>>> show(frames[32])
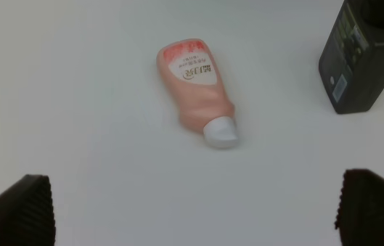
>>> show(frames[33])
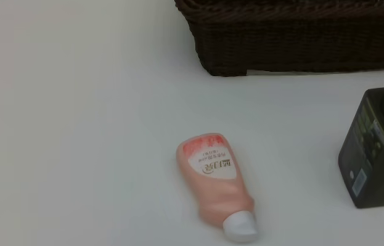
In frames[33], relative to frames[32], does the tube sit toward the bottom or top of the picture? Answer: bottom
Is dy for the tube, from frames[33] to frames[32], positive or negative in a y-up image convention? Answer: positive
